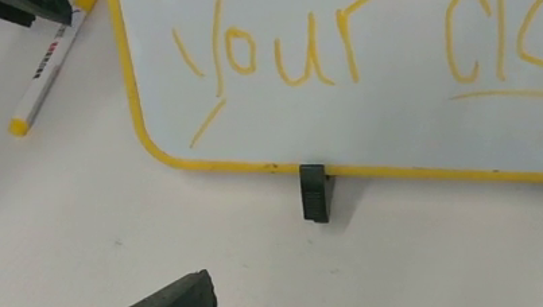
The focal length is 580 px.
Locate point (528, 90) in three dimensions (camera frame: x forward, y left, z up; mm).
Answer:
(276, -127, 32)

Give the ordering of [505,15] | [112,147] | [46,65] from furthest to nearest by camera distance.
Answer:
[46,65] → [112,147] → [505,15]

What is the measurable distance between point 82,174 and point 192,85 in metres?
0.11

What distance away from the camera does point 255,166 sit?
32.9 centimetres

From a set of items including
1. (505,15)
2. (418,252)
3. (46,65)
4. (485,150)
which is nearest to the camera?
(505,15)

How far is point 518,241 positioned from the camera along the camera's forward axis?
30.6 centimetres

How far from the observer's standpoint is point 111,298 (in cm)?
33.8

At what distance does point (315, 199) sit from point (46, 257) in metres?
0.16

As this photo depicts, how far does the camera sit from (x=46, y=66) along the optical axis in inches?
16.59

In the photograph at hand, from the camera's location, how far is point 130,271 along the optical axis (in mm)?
344

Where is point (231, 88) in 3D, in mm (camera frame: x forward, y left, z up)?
(315, 19, 33)

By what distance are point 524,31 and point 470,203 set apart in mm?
104

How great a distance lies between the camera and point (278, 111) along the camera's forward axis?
12.32 inches

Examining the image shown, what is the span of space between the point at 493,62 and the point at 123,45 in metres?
0.18

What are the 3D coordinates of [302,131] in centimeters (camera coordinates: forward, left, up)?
(31.4, -1.8, 1.1)

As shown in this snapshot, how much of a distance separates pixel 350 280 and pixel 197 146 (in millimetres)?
112

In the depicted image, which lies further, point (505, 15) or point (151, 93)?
point (151, 93)

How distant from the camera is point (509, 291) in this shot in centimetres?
29.3

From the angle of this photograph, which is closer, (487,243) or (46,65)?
(487,243)

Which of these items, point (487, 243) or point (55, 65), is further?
point (55, 65)

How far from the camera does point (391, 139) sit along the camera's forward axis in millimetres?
303

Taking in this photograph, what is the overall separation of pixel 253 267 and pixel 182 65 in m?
0.11

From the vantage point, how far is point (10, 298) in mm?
350
